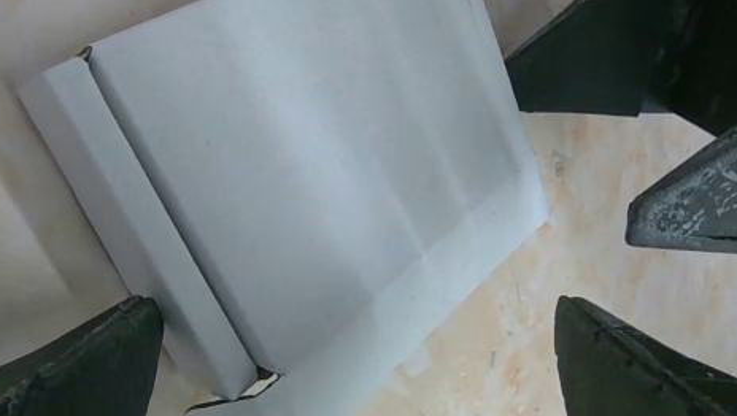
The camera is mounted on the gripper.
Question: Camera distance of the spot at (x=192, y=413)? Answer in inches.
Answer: It's about 6.5 in away.

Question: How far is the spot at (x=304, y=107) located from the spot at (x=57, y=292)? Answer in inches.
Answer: About 2.7 in apart.

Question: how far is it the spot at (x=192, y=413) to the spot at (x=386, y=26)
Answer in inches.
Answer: roughly 4.3 in

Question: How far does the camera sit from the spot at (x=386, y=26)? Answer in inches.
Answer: Looks like 7.1 in.

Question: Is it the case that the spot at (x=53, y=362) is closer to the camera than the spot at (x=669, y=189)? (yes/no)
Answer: Yes

